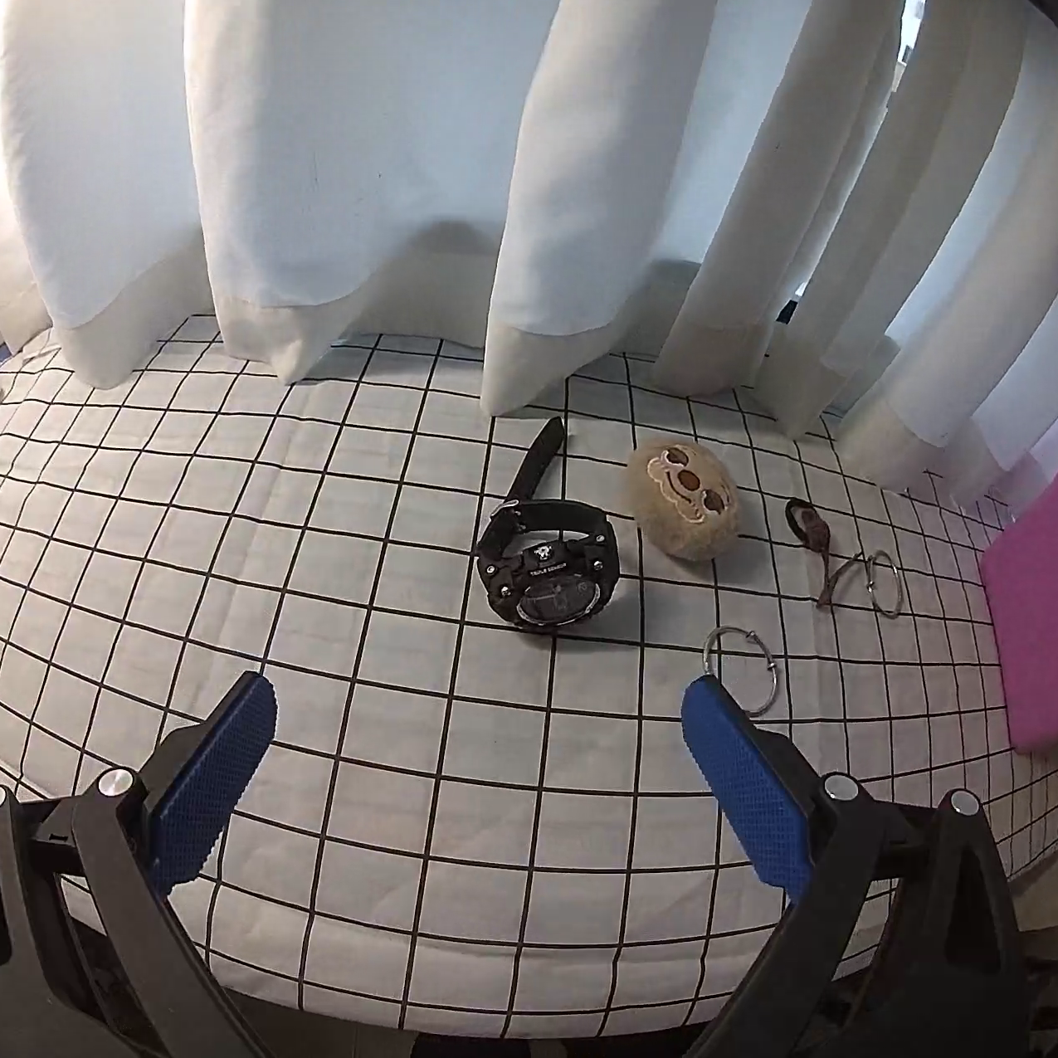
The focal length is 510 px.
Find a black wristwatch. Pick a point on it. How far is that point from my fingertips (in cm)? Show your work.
Where the fingertips would meet: at (479, 667), depth ~ 13.1 cm
Black wristwatch: at (548, 565), depth ~ 21.4 cm
Ahead = object depth - fingertip depth = 21.4 - 13.1 = 8.3 cm
Right of the fingertips ~ 2.9 cm
Down from the fingertips ~ -2.2 cm
Distance = sqrt(ahead**2 + right**2 + down**2) = sqrt(8.3**2 + 2.9**2 + (-2.2)**2) = 9.1 cm
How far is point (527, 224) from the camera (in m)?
0.22
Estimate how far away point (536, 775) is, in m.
0.22
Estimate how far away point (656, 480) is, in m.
0.27
